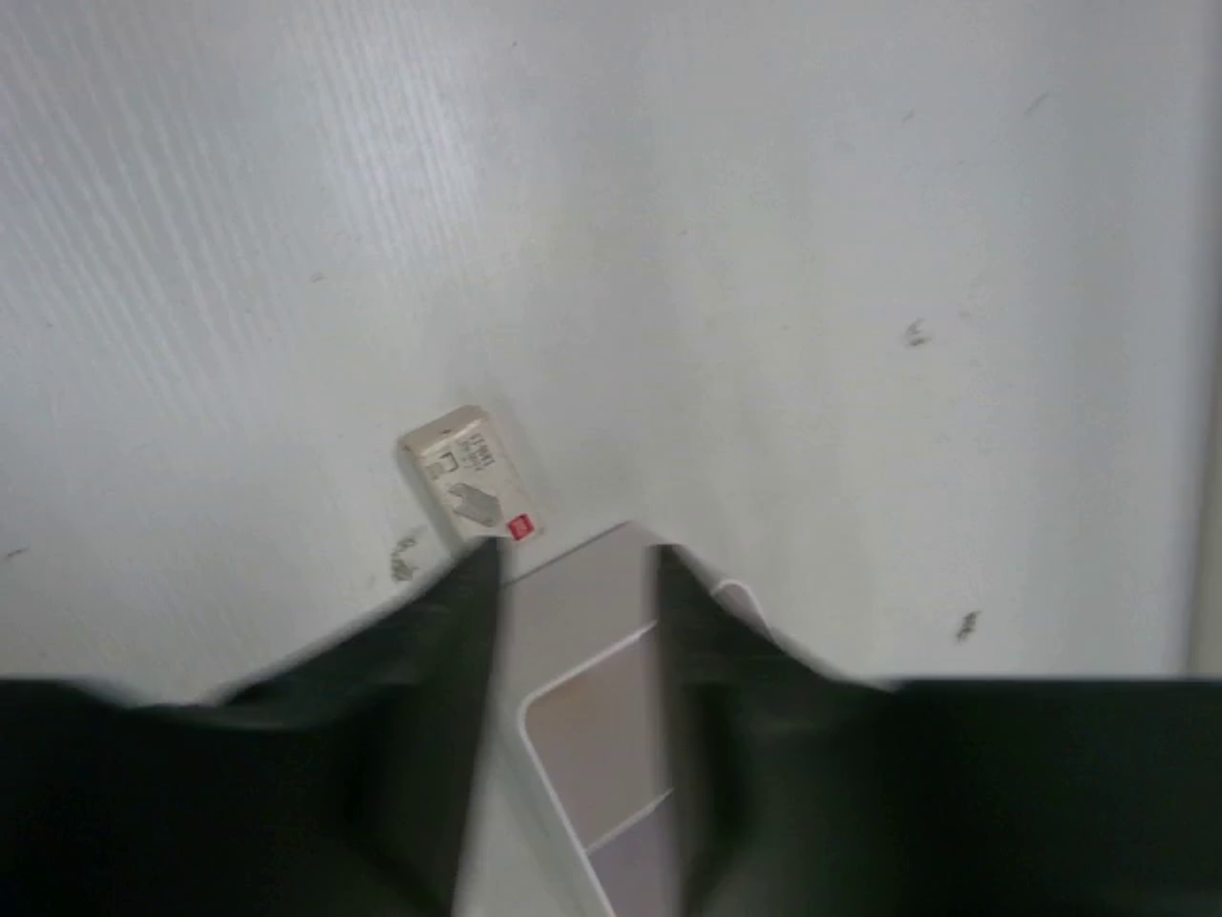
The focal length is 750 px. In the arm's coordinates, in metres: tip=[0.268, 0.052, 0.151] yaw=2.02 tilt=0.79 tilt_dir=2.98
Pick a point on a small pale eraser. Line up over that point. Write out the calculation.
Small pale eraser: at (455, 449)
Where the gripper would land: (396, 430)
Gap right in the image ≈ 0.018 m
Gap up in the image ≈ -0.006 m
Image right, in the arm's axes = (cos(yaw), sin(yaw)) = (cos(2.02), sin(2.02)) = (-0.434, 0.901)
Image up, in the arm's axes = (-sin(yaw), cos(yaw)) = (-0.901, -0.434)
Move = gap right * image right + gap up * image up = 0.018 * (-0.434, 0.901) + (-0.006) * (-0.901, -0.434) = (-0.002, 0.019) m
New position = tip + move = (0.268, 0.052) + (-0.002, 0.019) = (0.266, 0.071) m
Distance to move = sqrt((-0.002)^2 + 0.019^2) = 0.019 m
Lined up already (within 0.02 m)? 0.019 < 0.02, so yes
